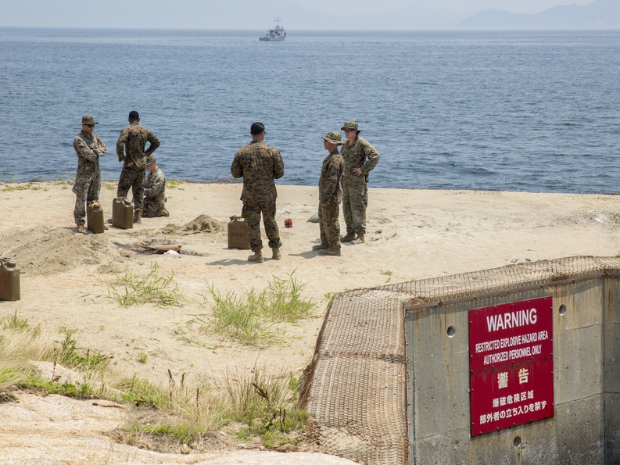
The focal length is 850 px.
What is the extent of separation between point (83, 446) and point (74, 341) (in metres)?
2.78

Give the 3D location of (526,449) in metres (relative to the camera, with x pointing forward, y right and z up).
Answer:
(7.73, 1.97, -1.98)

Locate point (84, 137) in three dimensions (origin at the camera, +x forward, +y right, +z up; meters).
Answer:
(13.42, -3.53, 1.49)

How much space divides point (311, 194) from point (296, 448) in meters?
13.7

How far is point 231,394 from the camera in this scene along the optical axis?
20.5ft

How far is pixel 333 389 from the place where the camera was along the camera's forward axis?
19.3 feet

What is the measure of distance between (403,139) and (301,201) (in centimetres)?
2179

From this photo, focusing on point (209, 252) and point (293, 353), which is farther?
point (209, 252)

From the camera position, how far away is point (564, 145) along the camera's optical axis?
35134 millimetres

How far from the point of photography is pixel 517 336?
7499 millimetres

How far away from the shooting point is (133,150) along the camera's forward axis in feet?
47.1

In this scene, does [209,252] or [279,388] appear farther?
[209,252]

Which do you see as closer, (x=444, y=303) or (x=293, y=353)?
(x=444, y=303)

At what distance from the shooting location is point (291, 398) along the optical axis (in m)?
6.28

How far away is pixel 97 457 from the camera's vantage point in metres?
4.98

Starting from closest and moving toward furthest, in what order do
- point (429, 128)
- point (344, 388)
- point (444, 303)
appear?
point (344, 388)
point (444, 303)
point (429, 128)

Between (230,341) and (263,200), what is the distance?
3247 mm

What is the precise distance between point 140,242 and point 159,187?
2.41 metres

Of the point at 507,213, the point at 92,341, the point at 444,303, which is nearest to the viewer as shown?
the point at 444,303

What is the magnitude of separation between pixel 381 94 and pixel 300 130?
22.7 meters

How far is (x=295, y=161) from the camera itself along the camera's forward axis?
32.4 m

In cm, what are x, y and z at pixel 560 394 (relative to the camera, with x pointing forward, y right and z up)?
(780, 230, -149)

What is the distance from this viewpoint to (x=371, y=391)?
19.2 feet
